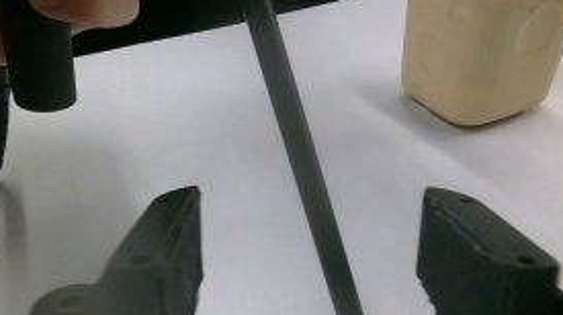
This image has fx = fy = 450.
Q1. If the cup were pulled directly toward the smooth round black handle, would it move to the right or left in the image? Answer in JSON.
A1. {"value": "left"}

Q2. If the smooth round black handle stays put and the cup is nudged so they separate, which way is the cup nudged, left or right, as the camera sees it? Answer in JSON.
A2. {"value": "right"}

